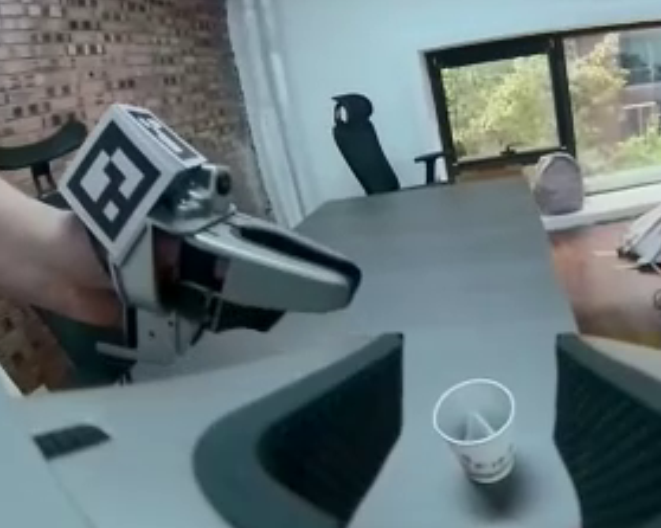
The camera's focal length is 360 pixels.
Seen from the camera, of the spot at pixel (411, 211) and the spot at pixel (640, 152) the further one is the spot at pixel (640, 152).
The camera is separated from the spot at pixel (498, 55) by one hundred eighty-four centimetres.
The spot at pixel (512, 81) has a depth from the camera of one hundred ninety centimetres.
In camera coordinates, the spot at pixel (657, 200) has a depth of one hundred sixty-seven centimetres.
